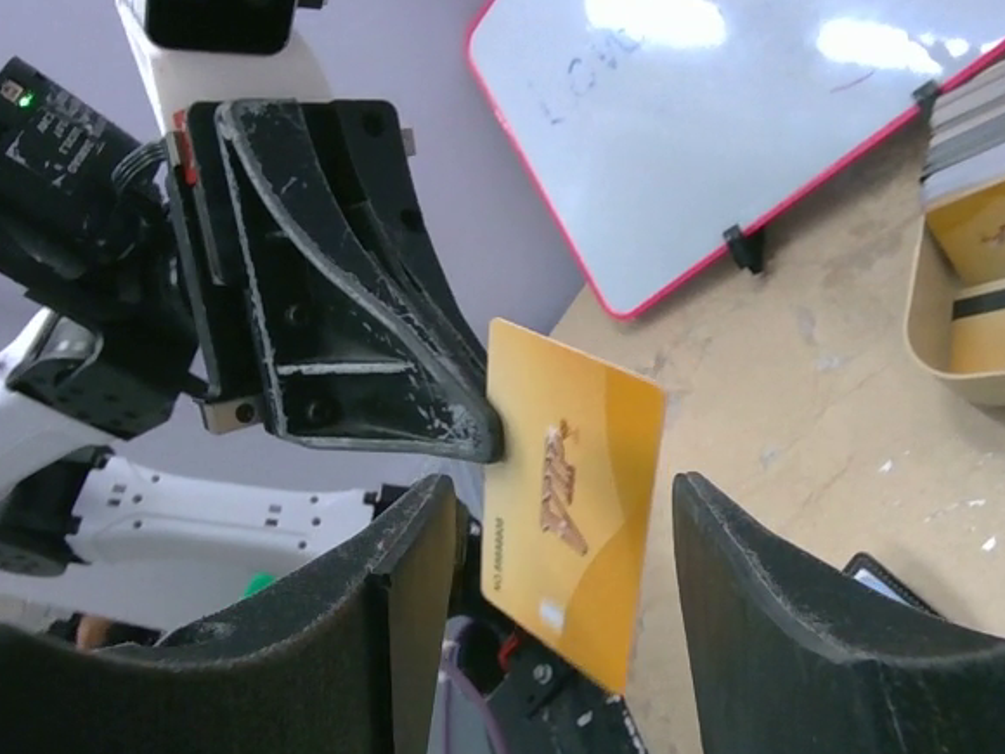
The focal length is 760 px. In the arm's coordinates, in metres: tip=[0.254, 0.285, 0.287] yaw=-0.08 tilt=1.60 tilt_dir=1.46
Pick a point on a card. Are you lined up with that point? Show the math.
Card: pixel (569, 486)
Going straight down, the gripper lands at: (644, 524)
Gap right in the picture ≈ -0.018 m
Gap up in the picture ≈ 0.017 m
Picture right, in the arm's axes = (cos(yaw), sin(yaw)) = (cos(-0.08), sin(-0.08)) = (0.997, -0.080)
Picture up, in the arm's axes = (-sin(yaw), cos(yaw)) = (0.080, 0.997)
Move = gap right × picture right + gap up × picture up = -0.018 × (0.997, -0.080) + 0.017 × (0.080, 0.997) = (-0.017, 0.018) m
Target = tip + move = (0.254, 0.285) + (-0.017, 0.018) = (0.237, 0.303) m
Distance to move = √((-0.017)² + 0.018²) = 0.025 m
Lined up (within 0.02 m)? 0.025 ≥ 0.02, so no
